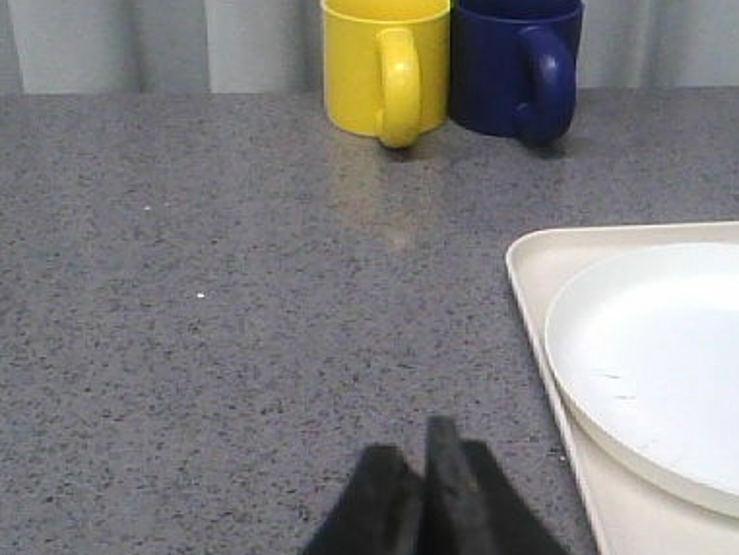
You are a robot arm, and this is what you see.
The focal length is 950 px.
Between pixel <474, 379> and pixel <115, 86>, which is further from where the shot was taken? Pixel <115, 86> is the more distant one.
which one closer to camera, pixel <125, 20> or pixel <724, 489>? Pixel <724, 489> is closest.
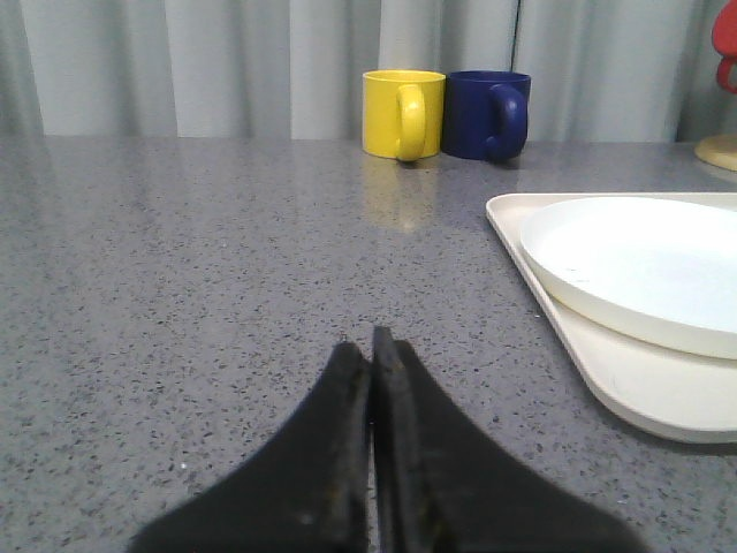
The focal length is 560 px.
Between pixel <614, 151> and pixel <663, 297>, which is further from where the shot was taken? Pixel <614, 151> is the more distant one.
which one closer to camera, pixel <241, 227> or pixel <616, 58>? Pixel <241, 227> is closest.
